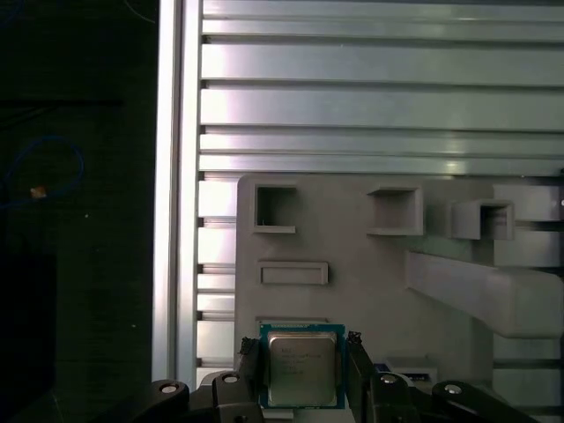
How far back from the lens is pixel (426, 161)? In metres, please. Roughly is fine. 0.30 metres
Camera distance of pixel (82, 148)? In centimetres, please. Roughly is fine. 114 centimetres
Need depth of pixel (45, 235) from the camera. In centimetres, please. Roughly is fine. 113 centimetres
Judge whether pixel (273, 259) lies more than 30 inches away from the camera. No
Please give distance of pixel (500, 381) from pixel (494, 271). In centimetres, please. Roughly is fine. 20 centimetres
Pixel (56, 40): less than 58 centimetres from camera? No
